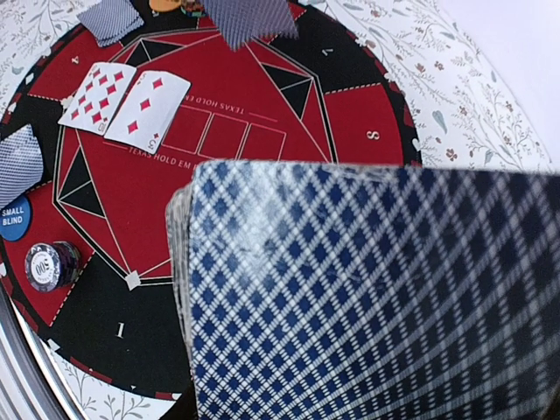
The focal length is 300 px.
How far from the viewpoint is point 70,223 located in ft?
0.737

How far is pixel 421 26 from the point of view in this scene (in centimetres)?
36.3

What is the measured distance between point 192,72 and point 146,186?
0.129m

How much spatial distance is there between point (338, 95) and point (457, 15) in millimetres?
335

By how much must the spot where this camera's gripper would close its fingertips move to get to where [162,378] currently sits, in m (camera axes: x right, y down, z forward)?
(-0.101, 0.090, 0.115)

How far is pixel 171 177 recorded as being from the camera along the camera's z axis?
0.249m

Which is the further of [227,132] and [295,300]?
[227,132]

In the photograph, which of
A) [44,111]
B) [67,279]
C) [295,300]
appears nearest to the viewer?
[295,300]

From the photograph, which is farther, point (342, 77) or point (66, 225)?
point (342, 77)

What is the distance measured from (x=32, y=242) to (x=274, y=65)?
30.5cm

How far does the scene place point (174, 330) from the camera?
0.220 meters

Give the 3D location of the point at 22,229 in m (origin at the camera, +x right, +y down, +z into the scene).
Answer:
(-0.249, 0.020, 0.210)

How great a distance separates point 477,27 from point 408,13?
0.132 m

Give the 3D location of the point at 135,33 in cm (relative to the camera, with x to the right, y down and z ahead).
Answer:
(-17.3, -20.6, 28.1)

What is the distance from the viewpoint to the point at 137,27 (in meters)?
0.283

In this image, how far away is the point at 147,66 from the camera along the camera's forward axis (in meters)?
0.273

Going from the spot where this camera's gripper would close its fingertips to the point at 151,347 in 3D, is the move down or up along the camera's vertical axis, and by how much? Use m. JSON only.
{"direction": "down", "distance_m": 0.063}

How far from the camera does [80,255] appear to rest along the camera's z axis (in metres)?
0.220

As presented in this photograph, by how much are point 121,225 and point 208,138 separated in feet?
0.363

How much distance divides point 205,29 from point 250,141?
15.9 centimetres

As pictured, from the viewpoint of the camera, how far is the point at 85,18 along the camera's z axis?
0.270 m

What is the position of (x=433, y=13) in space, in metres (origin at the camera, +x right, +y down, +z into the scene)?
(0.255, -0.327, 0.382)

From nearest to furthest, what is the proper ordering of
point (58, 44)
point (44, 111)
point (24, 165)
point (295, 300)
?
point (295, 300) → point (24, 165) → point (44, 111) → point (58, 44)

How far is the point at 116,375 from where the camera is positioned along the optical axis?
0.201 meters

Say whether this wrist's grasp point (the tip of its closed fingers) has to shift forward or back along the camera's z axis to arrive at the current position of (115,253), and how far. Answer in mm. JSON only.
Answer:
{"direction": "forward", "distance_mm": 133}

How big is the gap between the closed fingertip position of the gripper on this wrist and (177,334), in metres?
0.162

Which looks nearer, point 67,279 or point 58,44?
point 67,279
